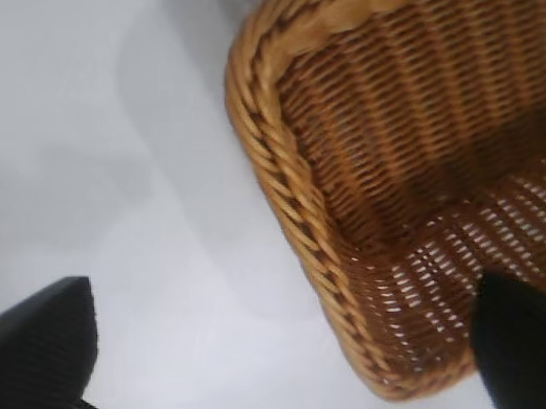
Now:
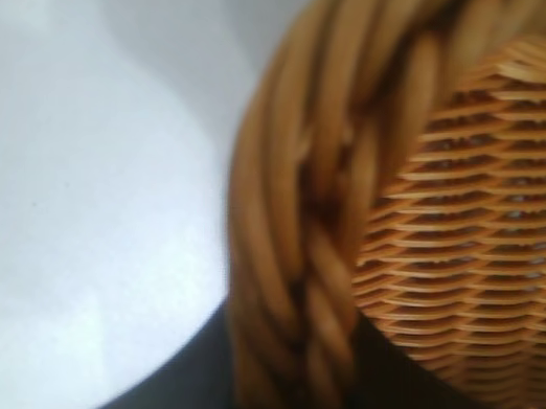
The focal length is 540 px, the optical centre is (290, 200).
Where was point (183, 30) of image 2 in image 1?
[180, 76]
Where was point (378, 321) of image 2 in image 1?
[342, 185]
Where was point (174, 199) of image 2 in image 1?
[209, 164]
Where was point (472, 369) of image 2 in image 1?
[408, 193]
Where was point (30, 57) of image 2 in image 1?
[114, 120]
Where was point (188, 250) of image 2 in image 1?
[228, 190]
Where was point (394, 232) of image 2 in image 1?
[327, 133]
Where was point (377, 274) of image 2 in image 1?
[329, 159]
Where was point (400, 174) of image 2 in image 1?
[315, 101]
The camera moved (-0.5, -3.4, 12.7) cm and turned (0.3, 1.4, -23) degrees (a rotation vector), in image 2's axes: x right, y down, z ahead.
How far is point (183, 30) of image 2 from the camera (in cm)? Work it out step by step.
Same point in image 1: (180, 76)
Lens distortion: small
Without the rotation = (180, 76) rotated by (-0.3, -1.4, 23) degrees = (224, 43)
Shift in x = 224 − 183 = 41 px
Pixels from centre = 224 − 290 = -66 px
Depth = (focal length × move right − pixels from centre × move ahead) / shift = (540 × (-0.5) − (-66) × 12.7) / 41 = (-270 − (-838.2)) / 41 = 568.2 / 41 = 13.9 cm
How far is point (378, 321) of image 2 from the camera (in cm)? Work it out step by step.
Same point in image 1: (342, 185)
Lens distortion: small
Without the rotation = (342, 185) rotated by (-0.3, -1.4, 23) degrees = (330, 207)
Shift in y = 207 − 321 = -114 px
Pixels from centre = 207 − 200 = 7 px
Depth = (focal length × move down − pixels from centre × move ahead) / shift = (540 × (-3.4) − 7 × 12.7) / (-114) = (-1836 − 88.9) / (-114) = -1924.9 / (-114) = 16.9 cm
